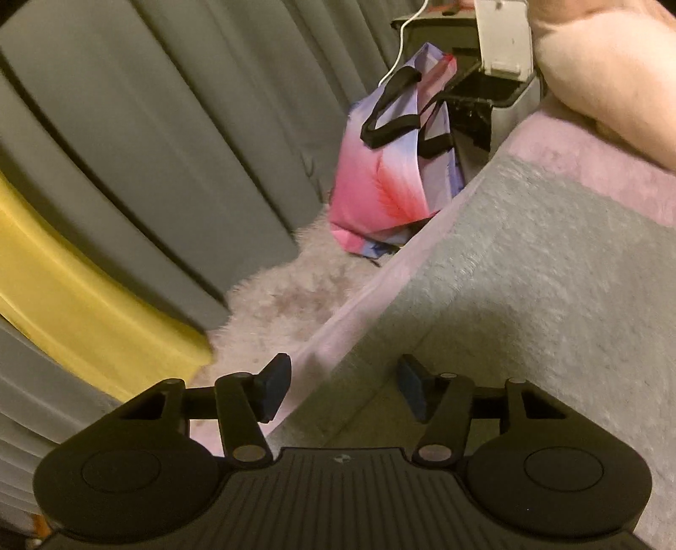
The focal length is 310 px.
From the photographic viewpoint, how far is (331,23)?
1.996 feet

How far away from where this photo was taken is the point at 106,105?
0.40m

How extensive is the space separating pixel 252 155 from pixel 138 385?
626mm

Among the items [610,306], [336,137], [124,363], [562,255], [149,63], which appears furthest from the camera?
[336,137]

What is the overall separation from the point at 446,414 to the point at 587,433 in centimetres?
3.7

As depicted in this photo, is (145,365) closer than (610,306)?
No

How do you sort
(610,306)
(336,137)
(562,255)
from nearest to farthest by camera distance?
1. (610,306)
2. (562,255)
3. (336,137)

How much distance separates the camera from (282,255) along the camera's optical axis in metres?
0.82

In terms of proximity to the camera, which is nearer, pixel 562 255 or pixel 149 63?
pixel 562 255

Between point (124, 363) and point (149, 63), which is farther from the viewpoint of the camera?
point (124, 363)

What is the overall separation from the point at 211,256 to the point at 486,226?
0.65 meters

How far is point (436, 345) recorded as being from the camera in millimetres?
158

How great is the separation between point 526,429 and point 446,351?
0.310 ft

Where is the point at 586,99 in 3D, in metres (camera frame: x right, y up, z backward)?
(0.222, 0.174, -0.187)

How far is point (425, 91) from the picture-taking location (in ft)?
1.71

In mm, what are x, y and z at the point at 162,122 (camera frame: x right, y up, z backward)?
(-356, 329, -485)

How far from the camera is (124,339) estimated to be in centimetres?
58.9

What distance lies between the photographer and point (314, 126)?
731 millimetres

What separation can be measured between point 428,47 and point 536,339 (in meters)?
0.70

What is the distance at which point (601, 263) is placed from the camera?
0.449 feet

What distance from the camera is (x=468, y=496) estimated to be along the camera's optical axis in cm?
4.5

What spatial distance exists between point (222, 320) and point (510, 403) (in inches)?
31.09

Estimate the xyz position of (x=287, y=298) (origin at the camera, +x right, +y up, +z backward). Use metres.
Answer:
(-0.140, -0.021, -0.767)
